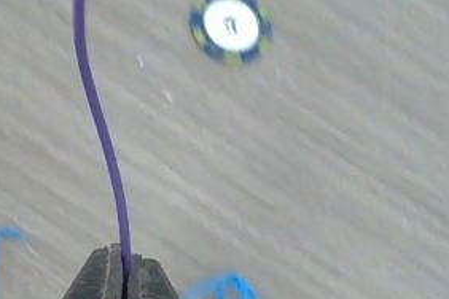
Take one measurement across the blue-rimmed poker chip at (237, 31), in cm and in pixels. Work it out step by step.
True size ≈ 3.8 cm
Edges: (201, 0), (260, 51)
Size in the image = sqrt((260 - 201)^2 + (51 - 0)^2) = 78 px
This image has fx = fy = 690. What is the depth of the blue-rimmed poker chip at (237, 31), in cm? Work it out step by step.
Depth = focal length * true size / size in the image = 690 * 3.8 / 78 = 33.6 cm
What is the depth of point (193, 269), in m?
0.290
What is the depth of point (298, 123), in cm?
32.1
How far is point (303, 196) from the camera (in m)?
0.309
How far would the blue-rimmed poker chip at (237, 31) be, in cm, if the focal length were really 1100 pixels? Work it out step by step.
Depth = focal length * true size / size in the image = 1100 * 3.8 / 78 = 53.6 cm
